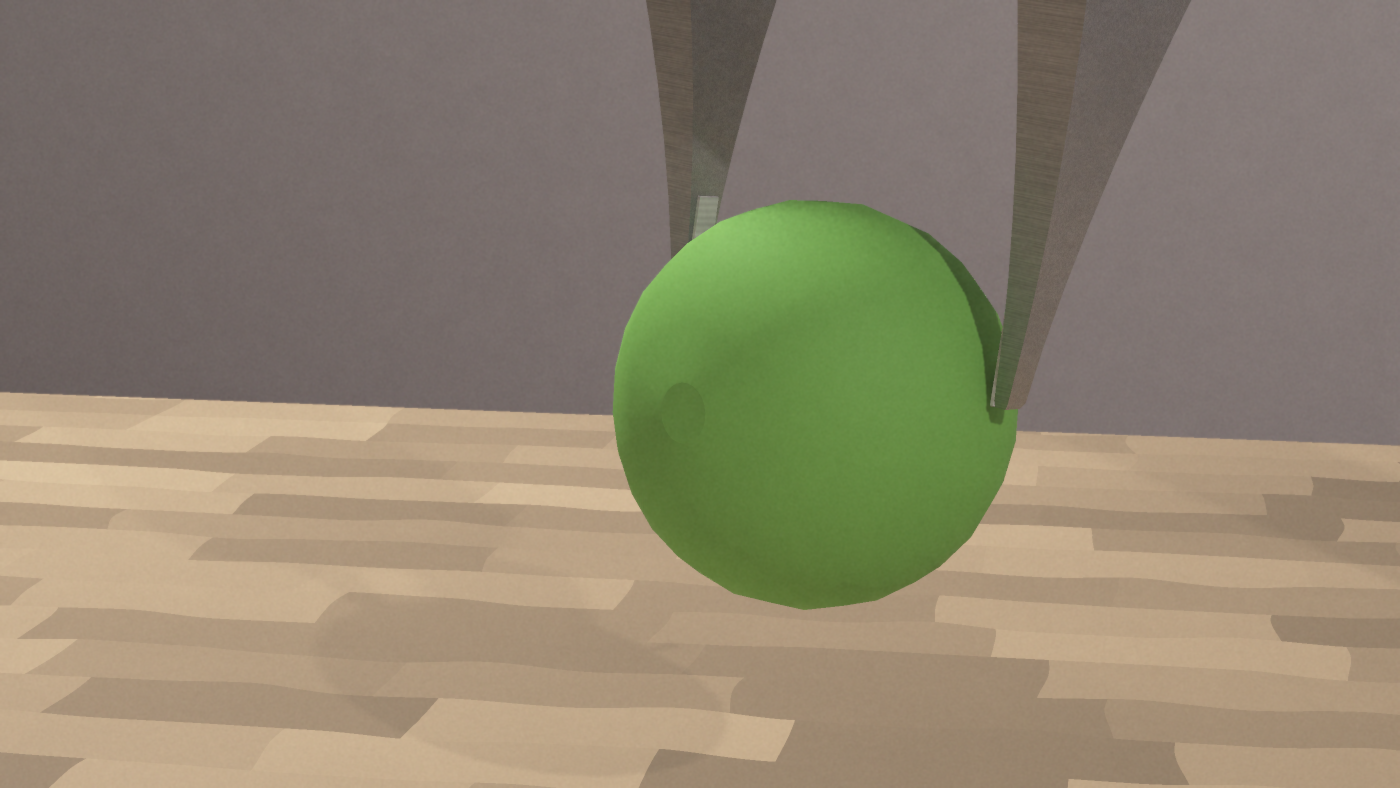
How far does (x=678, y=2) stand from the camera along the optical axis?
47.0cm

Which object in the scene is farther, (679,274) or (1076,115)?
(679,274)

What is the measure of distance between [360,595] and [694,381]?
248mm

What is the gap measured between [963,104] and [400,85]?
0.844 metres

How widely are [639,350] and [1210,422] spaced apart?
265.0cm

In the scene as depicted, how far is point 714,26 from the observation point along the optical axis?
0.474 meters

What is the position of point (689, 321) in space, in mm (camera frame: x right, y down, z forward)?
(-2, -13, 435)

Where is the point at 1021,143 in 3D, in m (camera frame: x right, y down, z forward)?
(0.056, -0.043, 0.419)

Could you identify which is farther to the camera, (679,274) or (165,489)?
(165,489)

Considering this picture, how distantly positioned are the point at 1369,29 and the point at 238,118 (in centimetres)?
163.6

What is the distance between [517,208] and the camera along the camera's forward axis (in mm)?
3395

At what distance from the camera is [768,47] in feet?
10.446

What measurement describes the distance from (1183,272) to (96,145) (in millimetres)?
1687

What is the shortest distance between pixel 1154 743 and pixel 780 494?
0.158 metres

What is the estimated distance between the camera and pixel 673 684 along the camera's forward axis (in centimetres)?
58.2

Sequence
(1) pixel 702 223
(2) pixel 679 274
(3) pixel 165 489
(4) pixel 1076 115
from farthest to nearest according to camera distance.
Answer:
(3) pixel 165 489 → (1) pixel 702 223 → (2) pixel 679 274 → (4) pixel 1076 115

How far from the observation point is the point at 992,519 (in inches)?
28.99

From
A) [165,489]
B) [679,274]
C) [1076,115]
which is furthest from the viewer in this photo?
[165,489]

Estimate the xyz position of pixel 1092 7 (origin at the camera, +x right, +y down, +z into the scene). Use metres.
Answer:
(0.065, -0.064, 0.403)

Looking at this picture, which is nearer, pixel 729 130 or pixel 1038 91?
pixel 1038 91

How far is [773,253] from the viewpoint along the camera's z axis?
1.422ft

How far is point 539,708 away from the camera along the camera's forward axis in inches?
22.25

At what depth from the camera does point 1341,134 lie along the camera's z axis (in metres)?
2.881
